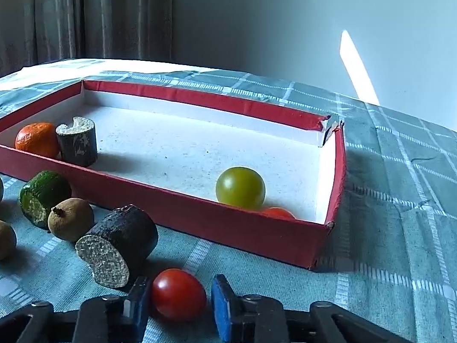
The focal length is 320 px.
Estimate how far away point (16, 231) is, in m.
0.204
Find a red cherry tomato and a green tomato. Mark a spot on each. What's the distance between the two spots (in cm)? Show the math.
Red cherry tomato: pixel (179, 294), depth ≈ 14.6 cm
Green tomato: pixel (240, 186), depth ≈ 20.5 cm
Offset across the image ≈ 6.6 cm
Depth offset = 20.5 - 14.6 = 5.9 cm
Straight-line distance = √(offset across the image² + depth offset²) = √(6.6² + 5.9²) = 8.9 cm
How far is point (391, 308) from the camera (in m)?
0.154
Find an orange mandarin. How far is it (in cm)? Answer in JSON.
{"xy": [37, 139], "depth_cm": 25.4}
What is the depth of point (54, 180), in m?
0.211
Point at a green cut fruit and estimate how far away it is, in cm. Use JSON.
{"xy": [44, 196], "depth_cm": 20.1}
